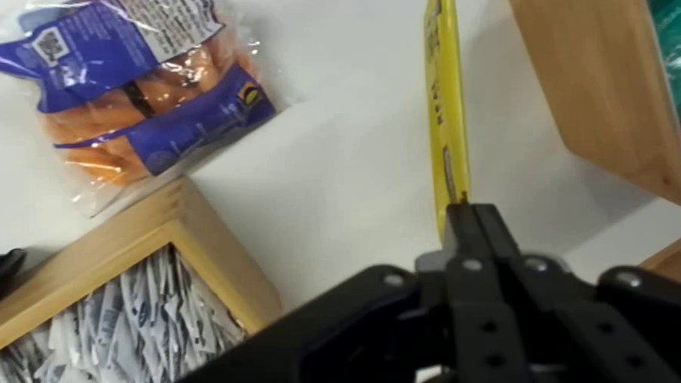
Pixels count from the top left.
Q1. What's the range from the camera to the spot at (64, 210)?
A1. Around 11.2 inches.

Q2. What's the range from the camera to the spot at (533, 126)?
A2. Around 12.5 inches.

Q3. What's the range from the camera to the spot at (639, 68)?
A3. Around 8.5 inches.

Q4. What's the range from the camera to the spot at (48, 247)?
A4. Around 11.4 inches.

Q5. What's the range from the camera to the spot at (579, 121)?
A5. Around 11.4 inches.

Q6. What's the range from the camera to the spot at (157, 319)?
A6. Around 9.9 inches.

